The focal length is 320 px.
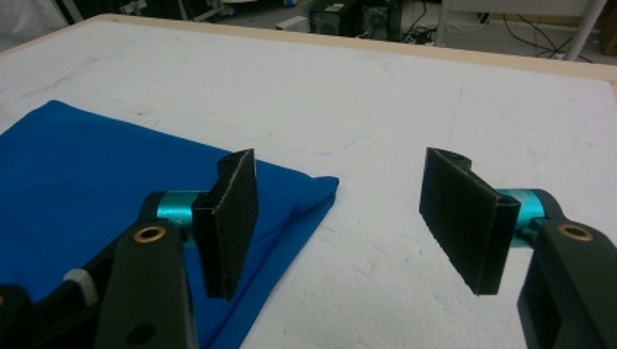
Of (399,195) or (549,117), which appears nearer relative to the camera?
(399,195)

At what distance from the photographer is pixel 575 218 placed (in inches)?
7.71

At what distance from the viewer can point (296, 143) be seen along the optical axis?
0.274 m

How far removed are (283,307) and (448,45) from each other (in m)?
1.976

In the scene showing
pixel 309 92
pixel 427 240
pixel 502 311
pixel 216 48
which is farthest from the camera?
pixel 216 48

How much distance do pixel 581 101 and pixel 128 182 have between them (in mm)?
397

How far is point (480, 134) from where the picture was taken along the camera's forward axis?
0.262m

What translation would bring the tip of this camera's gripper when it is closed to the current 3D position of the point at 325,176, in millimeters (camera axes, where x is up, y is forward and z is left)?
(7, 124, -4)

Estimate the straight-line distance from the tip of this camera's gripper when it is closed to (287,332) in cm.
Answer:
9.1

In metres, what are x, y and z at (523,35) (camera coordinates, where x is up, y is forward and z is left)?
(0.799, 1.790, -1.234)

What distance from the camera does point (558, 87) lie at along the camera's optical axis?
0.304 meters

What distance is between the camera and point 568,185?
21.5 cm

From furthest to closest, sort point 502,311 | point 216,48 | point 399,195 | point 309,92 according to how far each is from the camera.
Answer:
point 216,48 > point 309,92 > point 399,195 > point 502,311

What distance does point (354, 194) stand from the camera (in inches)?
8.94

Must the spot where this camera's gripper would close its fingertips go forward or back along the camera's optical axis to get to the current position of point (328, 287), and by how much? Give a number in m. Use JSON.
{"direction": "forward", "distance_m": 0.066}

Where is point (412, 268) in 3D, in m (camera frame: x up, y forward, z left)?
(-0.054, 0.182, -0.061)

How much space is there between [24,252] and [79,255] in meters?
0.043

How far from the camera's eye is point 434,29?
188.6 cm

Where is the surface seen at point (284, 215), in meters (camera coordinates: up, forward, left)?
(-0.027, 0.211, 0.015)

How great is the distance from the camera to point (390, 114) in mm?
294

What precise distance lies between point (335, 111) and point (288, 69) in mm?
109

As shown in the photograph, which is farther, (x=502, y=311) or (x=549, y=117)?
(x=549, y=117)

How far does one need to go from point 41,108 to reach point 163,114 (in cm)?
14.2

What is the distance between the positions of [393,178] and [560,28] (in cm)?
226.0

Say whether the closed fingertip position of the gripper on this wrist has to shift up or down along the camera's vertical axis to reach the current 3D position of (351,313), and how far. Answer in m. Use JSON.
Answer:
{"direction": "down", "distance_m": 0.065}

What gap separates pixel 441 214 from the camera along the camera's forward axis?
9.9cm

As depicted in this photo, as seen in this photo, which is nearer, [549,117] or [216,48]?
[549,117]
